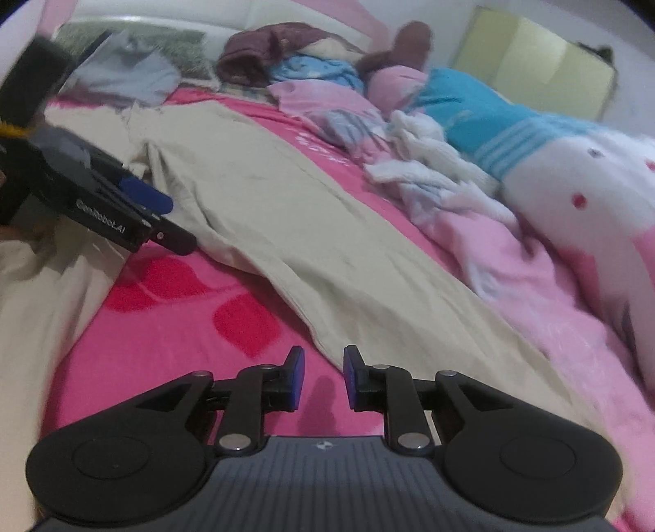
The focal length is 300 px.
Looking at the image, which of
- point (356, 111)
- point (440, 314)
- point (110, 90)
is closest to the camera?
point (440, 314)

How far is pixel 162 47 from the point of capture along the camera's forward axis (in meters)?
0.51

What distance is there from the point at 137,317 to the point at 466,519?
18.0 centimetres

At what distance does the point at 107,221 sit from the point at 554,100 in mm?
2091

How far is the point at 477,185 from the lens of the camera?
17.30 inches

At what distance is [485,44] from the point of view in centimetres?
133.2

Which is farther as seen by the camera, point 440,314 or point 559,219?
point 559,219

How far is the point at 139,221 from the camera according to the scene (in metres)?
0.14

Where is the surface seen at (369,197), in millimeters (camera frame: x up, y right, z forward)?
(125, 69, 438)

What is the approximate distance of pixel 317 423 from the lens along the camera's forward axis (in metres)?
0.15

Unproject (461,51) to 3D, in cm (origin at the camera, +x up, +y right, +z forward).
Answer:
(158.0, 95.5, 149.7)

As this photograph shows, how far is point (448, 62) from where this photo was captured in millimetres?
1580

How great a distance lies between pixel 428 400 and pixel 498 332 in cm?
21.8

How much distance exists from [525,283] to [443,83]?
0.62 meters

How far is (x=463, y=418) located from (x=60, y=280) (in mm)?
212

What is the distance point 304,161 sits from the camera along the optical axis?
42.6cm

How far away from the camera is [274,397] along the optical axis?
92mm

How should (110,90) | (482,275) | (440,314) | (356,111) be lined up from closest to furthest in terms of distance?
(440,314) → (482,275) → (110,90) → (356,111)

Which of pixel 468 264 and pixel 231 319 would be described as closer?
pixel 231 319

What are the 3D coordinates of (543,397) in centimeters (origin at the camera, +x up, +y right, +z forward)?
(-11.2, 21.2, 22.2)

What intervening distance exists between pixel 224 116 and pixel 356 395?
0.55 m

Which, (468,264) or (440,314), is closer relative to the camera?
(440,314)

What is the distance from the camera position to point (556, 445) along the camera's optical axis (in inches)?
1.69
